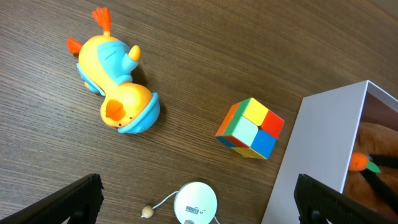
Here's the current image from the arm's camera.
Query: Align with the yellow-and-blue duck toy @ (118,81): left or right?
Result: left
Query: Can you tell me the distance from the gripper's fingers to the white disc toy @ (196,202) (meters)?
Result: 0.15
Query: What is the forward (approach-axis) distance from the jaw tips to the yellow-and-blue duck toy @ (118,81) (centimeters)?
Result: 11
